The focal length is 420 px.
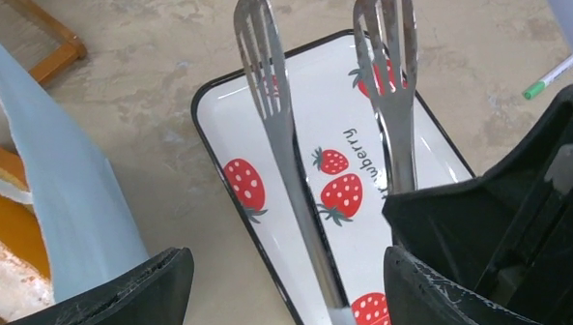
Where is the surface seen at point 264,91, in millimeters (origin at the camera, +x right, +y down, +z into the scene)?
(-9, -30, 181)

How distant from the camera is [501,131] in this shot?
52.8cm

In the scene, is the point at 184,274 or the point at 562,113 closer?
the point at 562,113

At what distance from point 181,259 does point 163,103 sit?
1.340ft

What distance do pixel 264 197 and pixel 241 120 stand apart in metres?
0.10

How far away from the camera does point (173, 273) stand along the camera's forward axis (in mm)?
126

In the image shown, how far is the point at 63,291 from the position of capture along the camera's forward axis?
0.584 feet

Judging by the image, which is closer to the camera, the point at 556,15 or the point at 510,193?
the point at 510,193

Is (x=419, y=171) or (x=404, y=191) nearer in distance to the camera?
(x=404, y=191)

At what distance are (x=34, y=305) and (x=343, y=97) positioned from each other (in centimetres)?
38.9

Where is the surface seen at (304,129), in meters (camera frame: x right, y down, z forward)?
(0.023, -0.040, 0.508)

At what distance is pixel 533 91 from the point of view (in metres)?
0.55

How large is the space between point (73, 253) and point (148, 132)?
0.30 meters

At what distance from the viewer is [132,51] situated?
539mm

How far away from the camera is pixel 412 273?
0.11 m

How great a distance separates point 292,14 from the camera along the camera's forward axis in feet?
1.90

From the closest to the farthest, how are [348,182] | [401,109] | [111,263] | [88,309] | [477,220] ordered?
[88,309] → [477,220] → [401,109] → [111,263] → [348,182]

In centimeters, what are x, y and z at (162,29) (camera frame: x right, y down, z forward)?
(-15.9, -17.1, 55.5)

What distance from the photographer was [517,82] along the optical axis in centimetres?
56.0

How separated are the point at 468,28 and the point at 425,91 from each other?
0.13 meters

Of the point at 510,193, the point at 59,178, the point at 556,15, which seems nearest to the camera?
the point at 510,193

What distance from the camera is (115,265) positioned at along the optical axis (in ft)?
0.94
